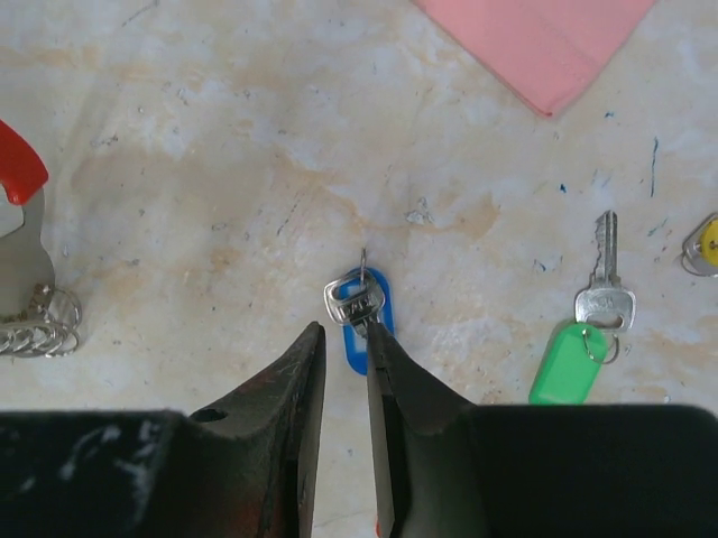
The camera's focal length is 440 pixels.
Moving straight along its axis, the tool tip reaches the level of the yellow key @ (709, 238) after 4.7 cm.
Moving straight along its axis, the tool tip reaches the level of the green key @ (567, 374) after 0.7 cm.
Moving straight along its axis, the tool tip reaches the level of the bare metal key @ (604, 305) after 3.0 cm.
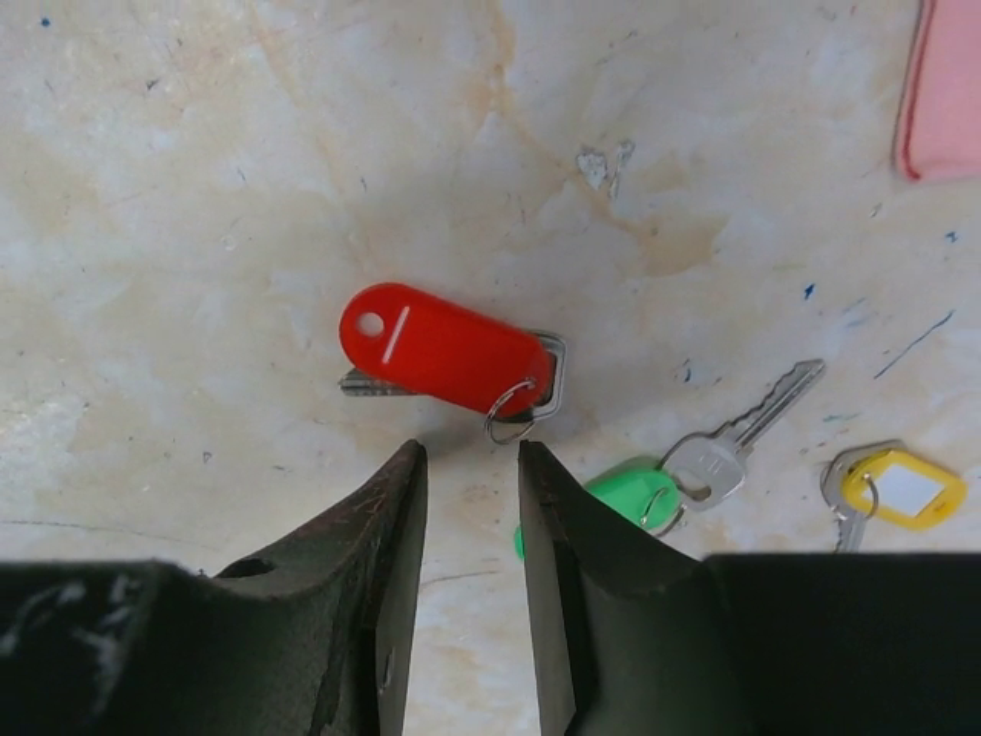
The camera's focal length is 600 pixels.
Moving straight along its axis, the tool tip reaches the level of the red key @ (410, 338) after 0.9 cm.
Moving straight along its axis, the tool tip reaches the level of the yellow key @ (921, 494) after 0.8 cm.
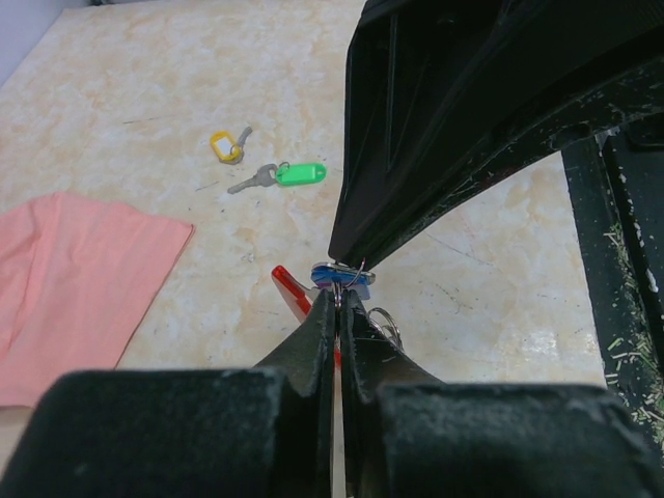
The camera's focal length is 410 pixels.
Moving straight along its axis, the tool tip reaches the level of the green key @ (305, 173) after 22.0 cm.
Moving straight along its axis, the tool tip reaches the level of the bare silver key @ (264, 178) after 22.2 cm.
